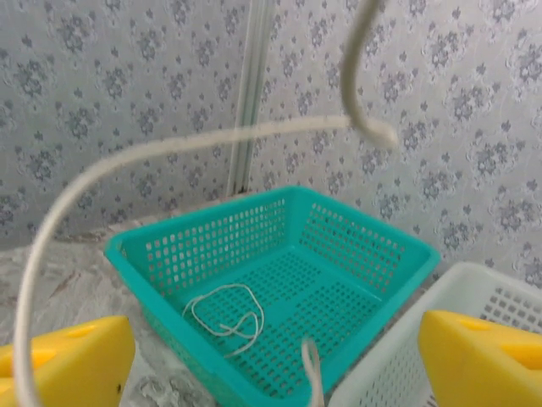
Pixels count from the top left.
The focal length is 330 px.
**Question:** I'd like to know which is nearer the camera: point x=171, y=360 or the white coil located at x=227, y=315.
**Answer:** point x=171, y=360

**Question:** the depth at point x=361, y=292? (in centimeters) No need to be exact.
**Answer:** 50 cm

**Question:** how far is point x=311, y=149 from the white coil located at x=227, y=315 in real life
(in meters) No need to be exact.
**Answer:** 0.39 m

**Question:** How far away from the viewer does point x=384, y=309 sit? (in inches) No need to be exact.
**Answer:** 13 in

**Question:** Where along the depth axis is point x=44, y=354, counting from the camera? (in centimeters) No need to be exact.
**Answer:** 7 cm

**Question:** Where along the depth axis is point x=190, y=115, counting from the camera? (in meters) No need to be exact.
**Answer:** 0.67 m

